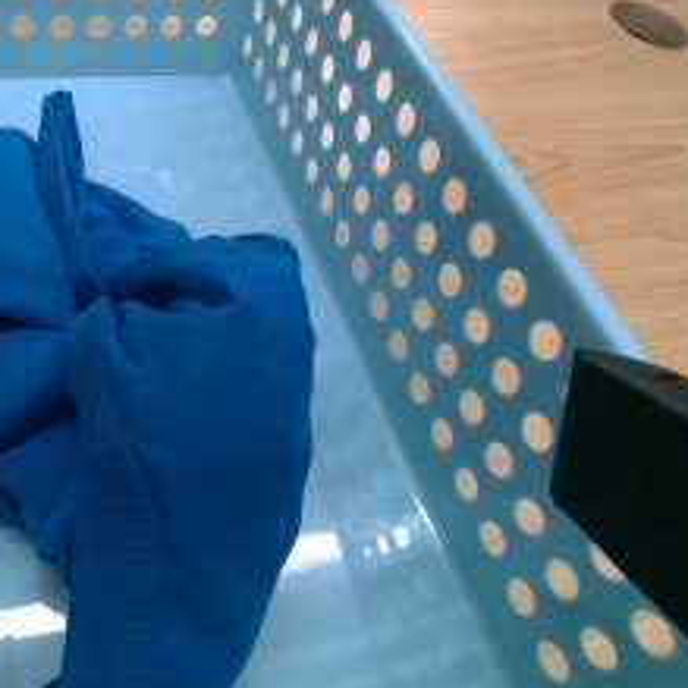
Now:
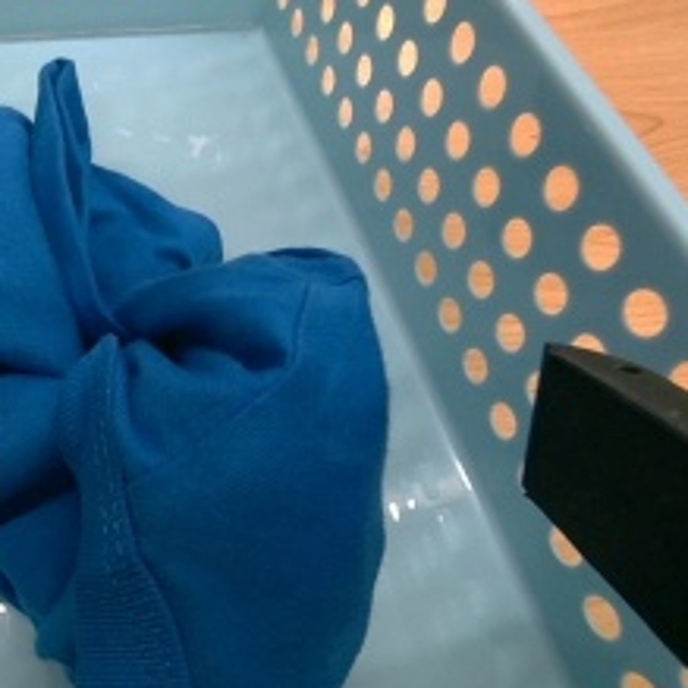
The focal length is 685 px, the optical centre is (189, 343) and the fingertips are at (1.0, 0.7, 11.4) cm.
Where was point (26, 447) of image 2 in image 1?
[35, 380]
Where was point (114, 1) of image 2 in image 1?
[104, 46]
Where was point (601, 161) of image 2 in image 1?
[480, 174]
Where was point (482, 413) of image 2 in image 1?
[404, 382]
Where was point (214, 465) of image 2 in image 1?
[181, 369]
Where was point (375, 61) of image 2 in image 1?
[320, 100]
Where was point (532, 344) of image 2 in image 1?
[437, 321]
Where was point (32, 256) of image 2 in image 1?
[40, 239]
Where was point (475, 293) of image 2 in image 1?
[397, 285]
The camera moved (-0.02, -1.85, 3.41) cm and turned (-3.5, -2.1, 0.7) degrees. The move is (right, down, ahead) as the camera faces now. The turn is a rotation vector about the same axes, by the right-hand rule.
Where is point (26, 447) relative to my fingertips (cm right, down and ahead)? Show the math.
Match in image 1: (35, 380)
Lens distortion: small
Without the rotation = (35, 380) rotated by (3.5, 2.1, -0.7) degrees = (62, 340)
Shift in y = 340 - 447 = -107 px
Pixels from centre = 340 - 343 = -3 px
Depth = (focal length * move down - pixels from centre * move ahead) / shift = (685 * (-1.85) - (-3) * 3.41) / (-107) = (-1267.25 - (-10.23)) / (-107) = -1257.02 / (-107) = 11.7 cm
Right of the camera = (x - centre x) * depth / focal length = (26 - 189) * 11.7 / 685 = -2.8 cm
Down from the camera = (y - centre y) * depth / focal length = (447 - 343) * 11.7 / 685 = 1.8 cm
Offset = (right, down, depth) - fingertips = (-2.8, 1.8, 11.7) - (1.0, 0.7, 11.4) = (-3.8, 1.1, 0.3) cm
Between the fingers? maybe
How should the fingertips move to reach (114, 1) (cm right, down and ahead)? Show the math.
Match in image 1: (104, 46)
Lens distortion: small
Without the rotation = (104, 46) rotated by (3.5, 2.1, -0.7) degrees = (123, -3)
Shift in x = 123 - 114 = 9 px, too small to triangulate
Estimated depth ≈ 23.5 cm
Right of the camera = (x - centre x) * depth / focal length = (114 - 189) * 23.5 / 685 = -2.6 cm
Down from the camera = (y - centre y) * depth / focal length = (1 - 343) * 23.5 / 685 = -11.7 cm
Offset = (right, down, depth) - fingertips = (-2.6, -11.7, 23.5) - (1.0, 0.7, 11.4) = (-3.6, -12.4, 12.1) cm
Between the fingers? no
